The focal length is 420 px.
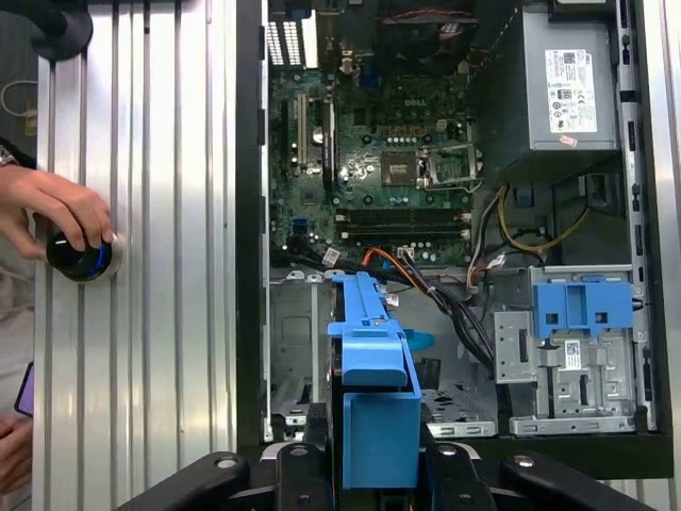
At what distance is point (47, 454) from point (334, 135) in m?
0.506

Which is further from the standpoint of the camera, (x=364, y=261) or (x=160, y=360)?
(x=160, y=360)

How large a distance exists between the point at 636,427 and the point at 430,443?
33.0 cm

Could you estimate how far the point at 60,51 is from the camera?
0.531m

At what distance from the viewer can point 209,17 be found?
1.784 feet

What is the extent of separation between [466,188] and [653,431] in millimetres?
301

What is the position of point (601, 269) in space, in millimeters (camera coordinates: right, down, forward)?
(224, 8, 356)

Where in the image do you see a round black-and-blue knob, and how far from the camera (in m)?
(78, 259), 0.468 m

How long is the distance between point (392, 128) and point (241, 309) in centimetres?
30.1

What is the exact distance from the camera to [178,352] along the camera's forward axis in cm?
51.4

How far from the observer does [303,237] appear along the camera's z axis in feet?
1.642

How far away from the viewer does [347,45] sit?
47.0cm

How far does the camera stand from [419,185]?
508 millimetres

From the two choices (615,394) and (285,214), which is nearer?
(615,394)

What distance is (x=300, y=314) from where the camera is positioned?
511 mm

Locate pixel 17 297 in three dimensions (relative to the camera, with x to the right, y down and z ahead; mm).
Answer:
(-555, 65, 724)

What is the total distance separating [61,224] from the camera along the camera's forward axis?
0.445 meters

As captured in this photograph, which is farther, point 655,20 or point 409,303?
point 409,303
